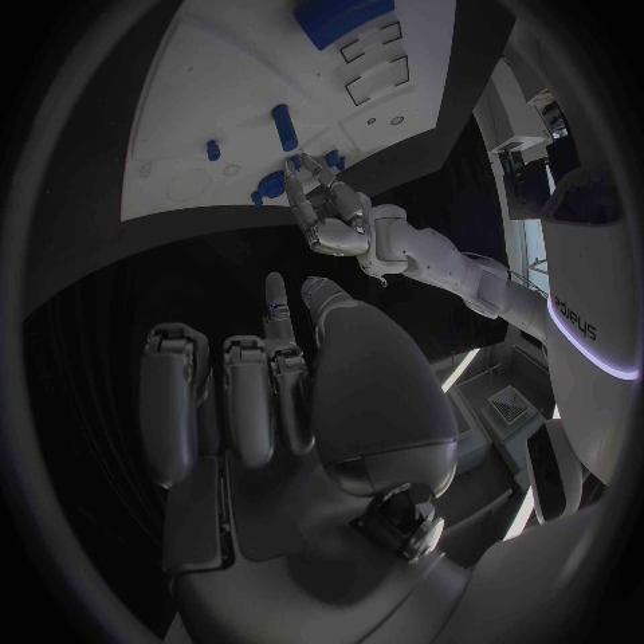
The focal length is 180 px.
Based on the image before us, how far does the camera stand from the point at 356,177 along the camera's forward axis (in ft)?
1.400

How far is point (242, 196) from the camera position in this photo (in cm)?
28.7

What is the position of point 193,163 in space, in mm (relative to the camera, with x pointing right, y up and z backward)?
(-144, 144, -150)

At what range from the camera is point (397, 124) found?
217 millimetres

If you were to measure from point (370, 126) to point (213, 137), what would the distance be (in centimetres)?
22.5

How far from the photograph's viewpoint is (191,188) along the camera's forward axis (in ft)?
0.616

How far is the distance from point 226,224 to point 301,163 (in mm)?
219

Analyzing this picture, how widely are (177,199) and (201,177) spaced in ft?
0.156

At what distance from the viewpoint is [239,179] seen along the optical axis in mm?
232

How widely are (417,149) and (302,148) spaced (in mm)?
325

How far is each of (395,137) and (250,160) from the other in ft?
0.880

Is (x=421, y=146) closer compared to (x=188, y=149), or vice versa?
(x=188, y=149)

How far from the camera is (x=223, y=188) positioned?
0.232 metres

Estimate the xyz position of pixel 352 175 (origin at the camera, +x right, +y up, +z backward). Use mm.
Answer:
(84, 294, -404)

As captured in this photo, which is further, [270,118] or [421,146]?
[421,146]

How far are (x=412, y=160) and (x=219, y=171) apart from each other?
497mm

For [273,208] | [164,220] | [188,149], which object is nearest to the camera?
[188,149]

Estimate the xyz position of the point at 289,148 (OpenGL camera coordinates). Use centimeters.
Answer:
(-2.8, 13.1, -14.3)

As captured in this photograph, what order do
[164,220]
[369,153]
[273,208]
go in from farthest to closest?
1. [273,208]
2. [369,153]
3. [164,220]

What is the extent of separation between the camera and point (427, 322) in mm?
1199

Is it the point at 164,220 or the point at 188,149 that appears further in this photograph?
the point at 164,220

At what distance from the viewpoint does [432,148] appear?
13.43 inches

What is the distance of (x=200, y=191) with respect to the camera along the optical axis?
20.6 cm
